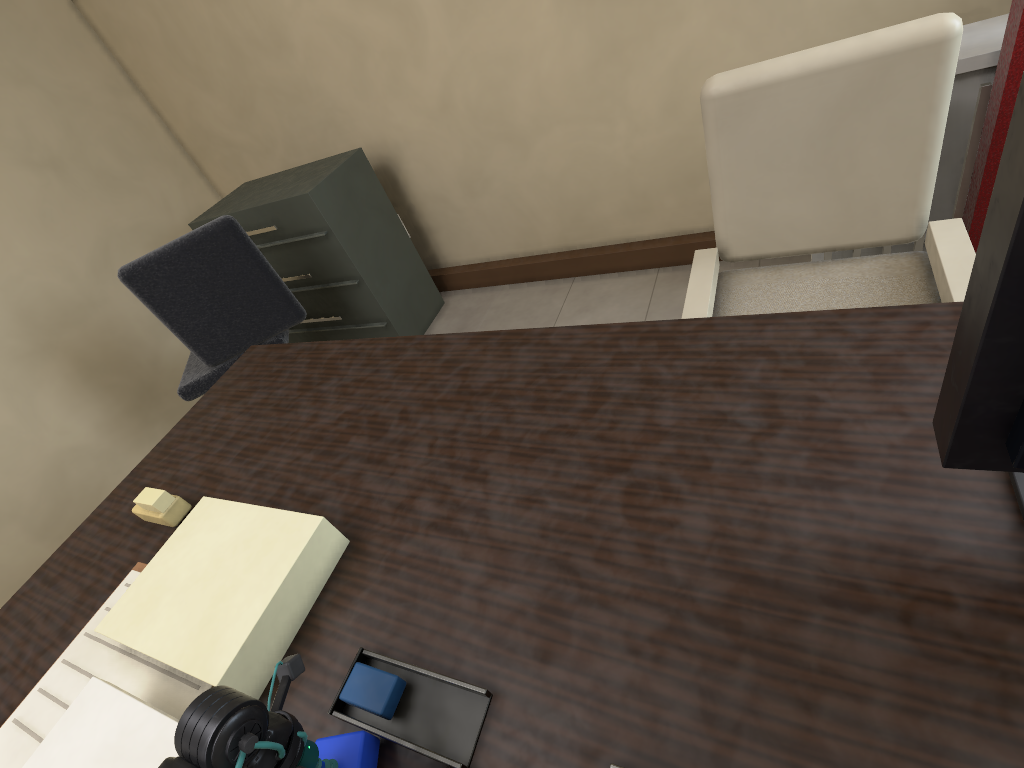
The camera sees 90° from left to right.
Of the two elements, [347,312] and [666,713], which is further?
[347,312]

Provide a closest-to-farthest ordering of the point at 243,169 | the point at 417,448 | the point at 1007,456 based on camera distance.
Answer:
the point at 1007,456
the point at 417,448
the point at 243,169

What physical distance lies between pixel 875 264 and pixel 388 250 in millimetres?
2106

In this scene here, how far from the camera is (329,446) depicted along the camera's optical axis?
47.20 inches

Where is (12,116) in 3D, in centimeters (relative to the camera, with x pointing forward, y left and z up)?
(246.8, 239.6, 128.3)

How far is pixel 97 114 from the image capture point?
109.07 inches

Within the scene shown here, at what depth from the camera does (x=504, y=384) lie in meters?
1.134

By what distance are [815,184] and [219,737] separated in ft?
4.898

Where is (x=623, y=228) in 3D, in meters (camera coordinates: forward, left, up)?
(2.564, -0.555, 0.775)

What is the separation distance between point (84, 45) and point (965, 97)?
12.855 feet

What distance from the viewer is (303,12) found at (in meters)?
2.316

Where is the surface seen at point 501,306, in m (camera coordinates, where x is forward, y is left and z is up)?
(2.836, 0.058, 0.427)

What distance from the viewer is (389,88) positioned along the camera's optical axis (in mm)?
2441

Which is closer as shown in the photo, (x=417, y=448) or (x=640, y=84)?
(x=417, y=448)

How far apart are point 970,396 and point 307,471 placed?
3.725ft

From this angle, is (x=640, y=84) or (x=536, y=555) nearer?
(x=536, y=555)

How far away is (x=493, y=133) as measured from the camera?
2.431 m

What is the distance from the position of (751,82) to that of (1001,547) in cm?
100.6

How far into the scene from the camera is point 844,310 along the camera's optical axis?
94.0 centimetres

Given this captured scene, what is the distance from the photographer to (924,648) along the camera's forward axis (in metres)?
0.561

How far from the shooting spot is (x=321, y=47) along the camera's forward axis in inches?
94.74

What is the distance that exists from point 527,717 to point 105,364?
3.141 metres

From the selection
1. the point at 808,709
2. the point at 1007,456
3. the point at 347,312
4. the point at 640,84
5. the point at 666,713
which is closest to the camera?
the point at 1007,456
